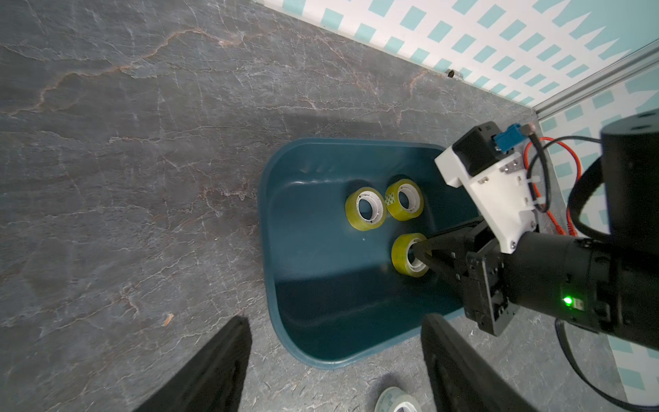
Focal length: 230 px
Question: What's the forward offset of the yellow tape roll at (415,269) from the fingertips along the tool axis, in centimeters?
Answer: The remaining forward travel before the fingers are even with the yellow tape roll at (415,269) is 14.4cm.

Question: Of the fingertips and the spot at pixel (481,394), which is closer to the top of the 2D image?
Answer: The fingertips are closer to the top edge than the spot at pixel (481,394).

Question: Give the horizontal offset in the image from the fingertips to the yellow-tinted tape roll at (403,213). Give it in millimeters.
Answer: The horizontal offset in the image from the tool tip to the yellow-tinted tape roll at (403,213) is 89mm to the right.

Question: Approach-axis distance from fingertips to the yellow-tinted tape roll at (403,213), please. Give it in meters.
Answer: Looking down the gripper's axis, the fingertips are behind the yellow-tinted tape roll at (403,213) by 0.184m.

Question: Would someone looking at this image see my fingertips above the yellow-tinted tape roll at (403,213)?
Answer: No.

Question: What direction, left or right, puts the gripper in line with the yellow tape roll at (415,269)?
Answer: With respect to the fingers, the yellow tape roll at (415,269) is located on the right.

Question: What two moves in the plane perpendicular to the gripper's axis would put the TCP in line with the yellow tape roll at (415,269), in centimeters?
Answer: To center the yellow tape roll at (415,269) on the tool axis, the gripper moves 9.8cm to the right and 10.2cm down.

